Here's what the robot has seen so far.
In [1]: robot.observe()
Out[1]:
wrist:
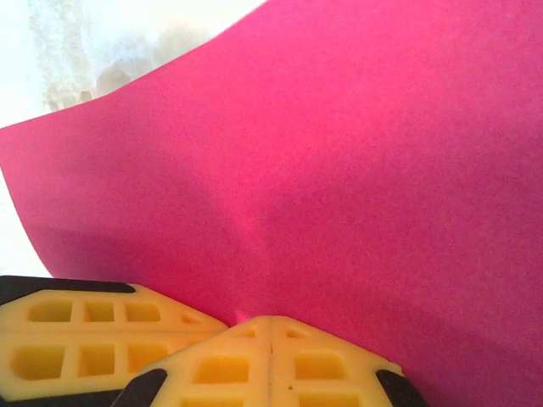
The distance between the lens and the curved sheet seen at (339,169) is 6.5cm.
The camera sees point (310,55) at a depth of 6.3cm.
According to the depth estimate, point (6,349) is 7.3cm from the camera.
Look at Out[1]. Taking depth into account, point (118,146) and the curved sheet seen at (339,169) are 8.4cm apart.
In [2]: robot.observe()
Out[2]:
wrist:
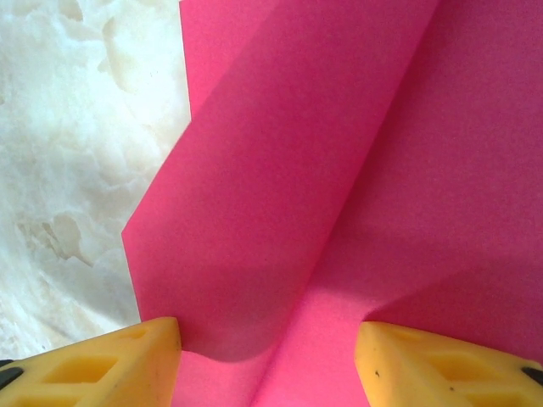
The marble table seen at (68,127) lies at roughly 13.9cm from the camera.
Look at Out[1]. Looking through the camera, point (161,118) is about 9.7cm away.
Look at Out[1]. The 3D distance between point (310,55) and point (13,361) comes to 8.9cm.
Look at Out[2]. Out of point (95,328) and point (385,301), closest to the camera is point (385,301).
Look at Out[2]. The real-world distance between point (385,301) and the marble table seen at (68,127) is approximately 13.9cm.
